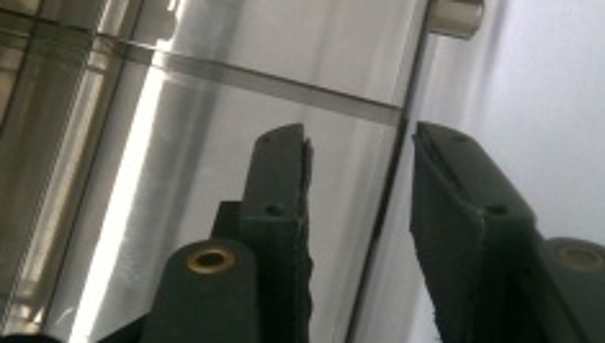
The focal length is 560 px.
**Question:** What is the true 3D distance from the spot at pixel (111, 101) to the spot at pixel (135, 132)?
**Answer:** 12 mm or so.

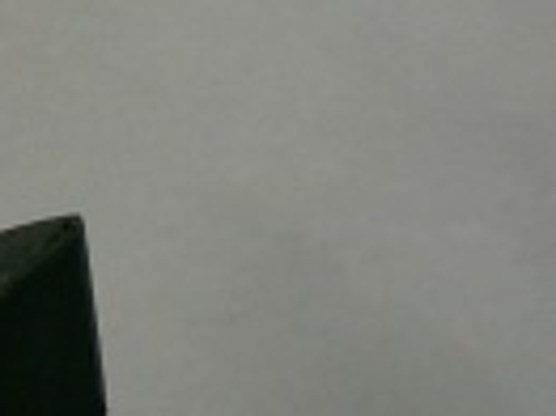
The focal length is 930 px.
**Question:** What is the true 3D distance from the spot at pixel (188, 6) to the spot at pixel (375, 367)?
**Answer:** 75 mm or so.

